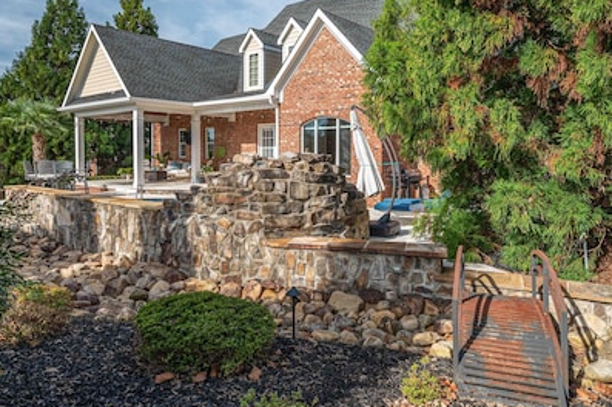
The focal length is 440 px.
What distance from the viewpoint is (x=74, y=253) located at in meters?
8.38

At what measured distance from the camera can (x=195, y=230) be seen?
6518 mm

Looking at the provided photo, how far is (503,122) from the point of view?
13.6 ft

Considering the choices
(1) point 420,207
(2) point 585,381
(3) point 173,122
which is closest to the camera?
(2) point 585,381

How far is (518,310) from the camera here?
3857 millimetres

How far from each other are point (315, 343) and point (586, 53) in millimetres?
3462

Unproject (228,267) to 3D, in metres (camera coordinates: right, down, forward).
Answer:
(-1.03, 0.83, 6.14)

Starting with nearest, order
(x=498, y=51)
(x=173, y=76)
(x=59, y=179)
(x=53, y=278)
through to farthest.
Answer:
(x=498, y=51)
(x=53, y=278)
(x=59, y=179)
(x=173, y=76)

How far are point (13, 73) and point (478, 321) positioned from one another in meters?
28.0

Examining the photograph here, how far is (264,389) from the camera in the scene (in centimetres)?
335

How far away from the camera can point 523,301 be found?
3994 millimetres

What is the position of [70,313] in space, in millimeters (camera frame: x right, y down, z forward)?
(-2427, 1113, 4808)

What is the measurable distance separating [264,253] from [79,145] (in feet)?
43.2

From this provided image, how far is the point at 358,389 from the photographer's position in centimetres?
336

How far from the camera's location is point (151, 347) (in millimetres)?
3514

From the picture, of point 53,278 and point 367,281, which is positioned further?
point 53,278

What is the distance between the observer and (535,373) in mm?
3232

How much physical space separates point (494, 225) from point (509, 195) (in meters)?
0.45

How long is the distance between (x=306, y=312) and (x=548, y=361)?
2.34 metres

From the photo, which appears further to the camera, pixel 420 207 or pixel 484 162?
pixel 420 207

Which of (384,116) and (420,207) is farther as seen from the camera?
(420,207)

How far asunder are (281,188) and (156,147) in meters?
17.4

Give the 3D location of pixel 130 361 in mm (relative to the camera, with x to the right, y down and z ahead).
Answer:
(-1420, 1262, 3800)
